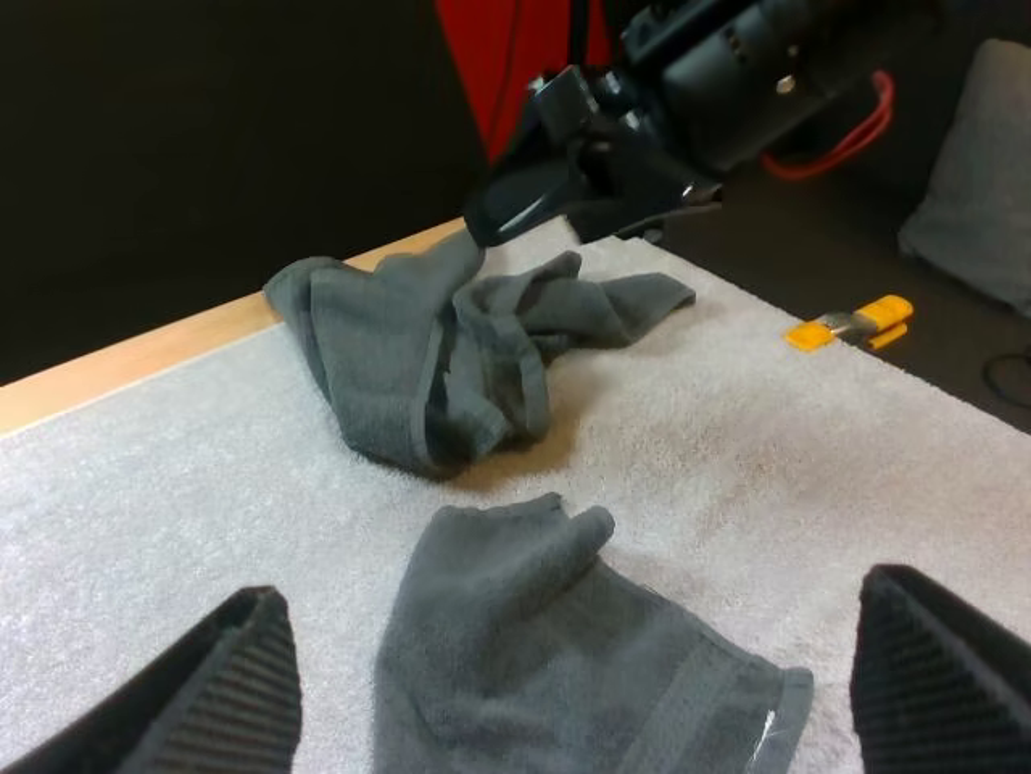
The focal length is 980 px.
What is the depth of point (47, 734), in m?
0.463
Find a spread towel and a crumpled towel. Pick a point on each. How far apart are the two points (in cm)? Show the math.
Spread towel: at (548, 661), depth ≈ 50.7 cm
Crumpled towel: at (435, 355), depth ≈ 65.1 cm
Offset across the image ≈ 18.1 cm
Depth offset = 65.1 - 50.7 = 14.4 cm
Total distance = √(offset across the image² + depth offset²) = √(18.1² + 14.4²) = 23.1 cm
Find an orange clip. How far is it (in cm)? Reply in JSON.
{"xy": [846, 326], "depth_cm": 78.7}
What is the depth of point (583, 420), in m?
0.664
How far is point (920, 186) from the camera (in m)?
1.419
